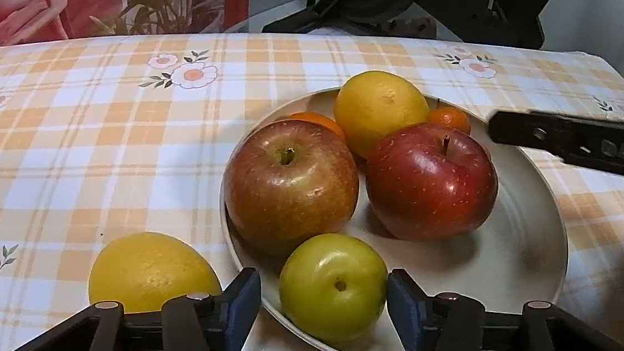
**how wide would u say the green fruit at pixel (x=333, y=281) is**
Approximately 4.1 centimeters.

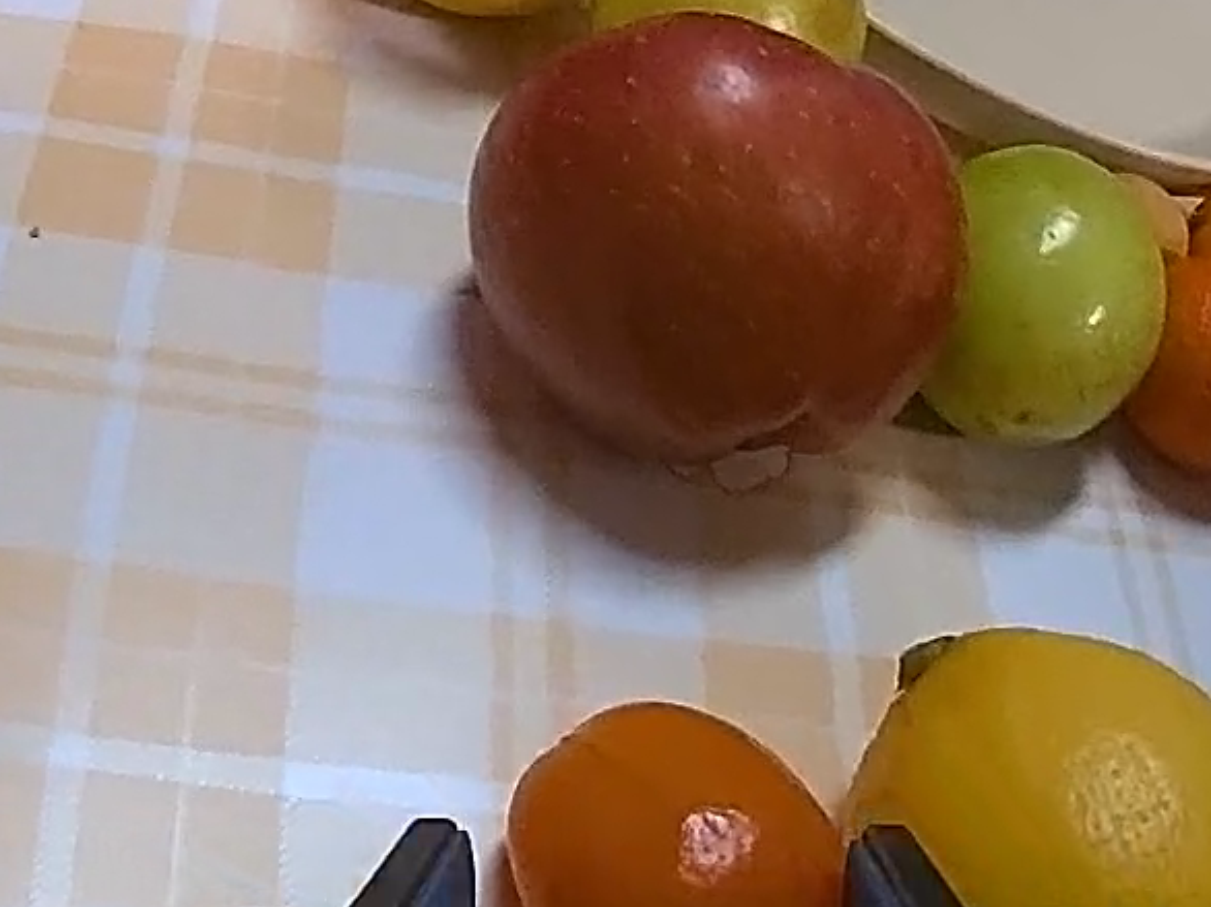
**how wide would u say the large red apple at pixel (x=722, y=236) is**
Approximately 6.7 centimeters.

